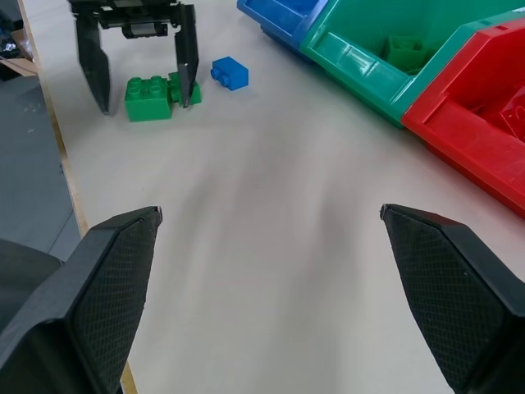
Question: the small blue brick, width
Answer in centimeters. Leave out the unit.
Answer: 2.5

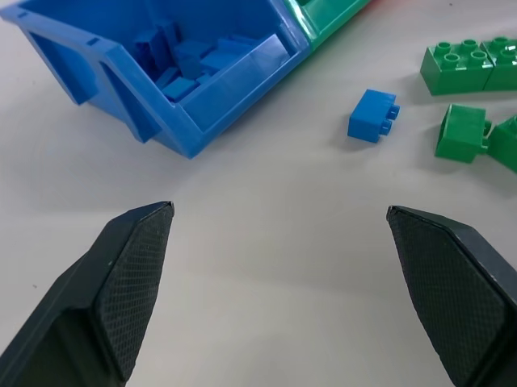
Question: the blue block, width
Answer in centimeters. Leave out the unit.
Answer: 2.4

